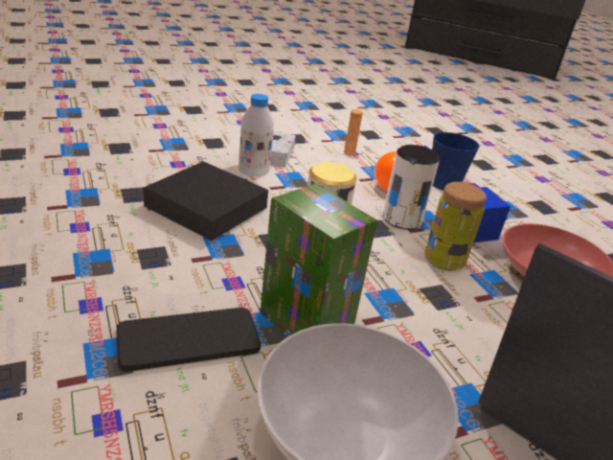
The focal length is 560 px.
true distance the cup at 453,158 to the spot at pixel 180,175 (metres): 0.471
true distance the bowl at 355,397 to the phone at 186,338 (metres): 0.196
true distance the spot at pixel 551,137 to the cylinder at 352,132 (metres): 0.563
